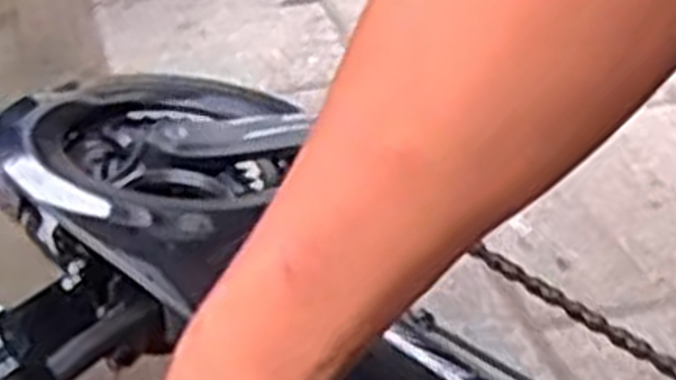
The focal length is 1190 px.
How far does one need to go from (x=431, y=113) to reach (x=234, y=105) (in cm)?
33.9

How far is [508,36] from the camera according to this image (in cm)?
36.6

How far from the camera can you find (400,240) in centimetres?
39.6

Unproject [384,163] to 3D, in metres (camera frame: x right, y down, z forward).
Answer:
(0.015, -0.009, 0.388)

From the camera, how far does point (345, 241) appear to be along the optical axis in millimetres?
397

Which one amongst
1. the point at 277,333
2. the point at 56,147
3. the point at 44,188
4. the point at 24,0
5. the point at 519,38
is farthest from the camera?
the point at 24,0

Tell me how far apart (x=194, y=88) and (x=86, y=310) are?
0.607ft

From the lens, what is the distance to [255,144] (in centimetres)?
66.7

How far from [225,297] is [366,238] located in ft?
0.17

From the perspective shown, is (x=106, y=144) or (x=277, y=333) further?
(x=106, y=144)

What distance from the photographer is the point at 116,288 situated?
61.4 centimetres

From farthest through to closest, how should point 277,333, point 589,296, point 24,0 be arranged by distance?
point 24,0 → point 589,296 → point 277,333

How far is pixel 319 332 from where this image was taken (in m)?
0.41

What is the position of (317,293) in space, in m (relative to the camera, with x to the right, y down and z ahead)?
(-0.007, 0.034, 0.402)

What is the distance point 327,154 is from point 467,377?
0.595 feet

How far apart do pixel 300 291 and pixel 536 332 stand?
476mm

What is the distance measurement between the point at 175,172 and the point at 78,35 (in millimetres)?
655

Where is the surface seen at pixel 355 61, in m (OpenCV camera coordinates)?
(0.006, -0.042, 0.392)

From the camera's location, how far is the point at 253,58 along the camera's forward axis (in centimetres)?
120.3

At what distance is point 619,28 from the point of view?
369 millimetres

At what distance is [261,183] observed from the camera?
2.224 feet

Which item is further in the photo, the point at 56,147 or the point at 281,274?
the point at 56,147

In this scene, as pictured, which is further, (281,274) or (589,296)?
(589,296)
